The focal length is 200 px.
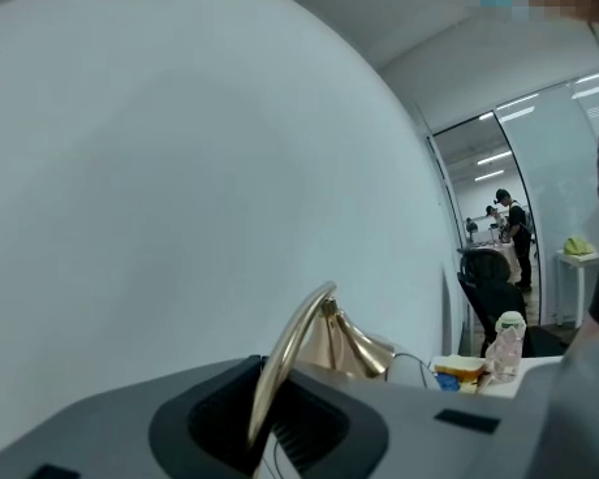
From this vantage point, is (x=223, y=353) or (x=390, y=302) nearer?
(x=223, y=353)

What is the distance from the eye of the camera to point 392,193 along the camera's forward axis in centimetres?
52.5

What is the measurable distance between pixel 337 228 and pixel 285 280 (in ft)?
0.421

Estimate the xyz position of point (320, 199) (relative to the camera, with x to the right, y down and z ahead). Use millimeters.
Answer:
(30, -55, 276)

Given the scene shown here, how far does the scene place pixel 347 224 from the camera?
1.021 ft

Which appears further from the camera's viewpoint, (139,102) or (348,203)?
(348,203)

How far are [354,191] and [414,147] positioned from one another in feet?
3.524

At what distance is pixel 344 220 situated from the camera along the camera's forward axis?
0.309 m

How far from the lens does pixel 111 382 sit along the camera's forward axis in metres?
0.072

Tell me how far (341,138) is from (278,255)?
30.6 cm

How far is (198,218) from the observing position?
0.488 ft

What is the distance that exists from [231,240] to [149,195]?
3.08 inches

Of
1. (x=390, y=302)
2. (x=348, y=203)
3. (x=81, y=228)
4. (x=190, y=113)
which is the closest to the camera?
(x=81, y=228)

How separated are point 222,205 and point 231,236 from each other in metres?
0.030

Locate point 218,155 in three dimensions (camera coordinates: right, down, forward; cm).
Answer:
(-7.7, -8.5, 17.6)

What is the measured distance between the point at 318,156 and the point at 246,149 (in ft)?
0.435

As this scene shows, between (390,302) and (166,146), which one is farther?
(390,302)

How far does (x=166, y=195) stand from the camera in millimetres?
132

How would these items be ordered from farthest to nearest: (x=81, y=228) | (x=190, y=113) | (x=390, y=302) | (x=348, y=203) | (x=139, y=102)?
(x=390, y=302)
(x=348, y=203)
(x=190, y=113)
(x=139, y=102)
(x=81, y=228)

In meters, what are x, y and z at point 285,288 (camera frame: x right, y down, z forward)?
(-0.013, 0.050, 0.198)

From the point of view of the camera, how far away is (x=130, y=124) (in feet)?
0.389

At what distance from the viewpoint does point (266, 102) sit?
25.0cm

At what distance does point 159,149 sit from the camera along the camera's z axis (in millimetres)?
135
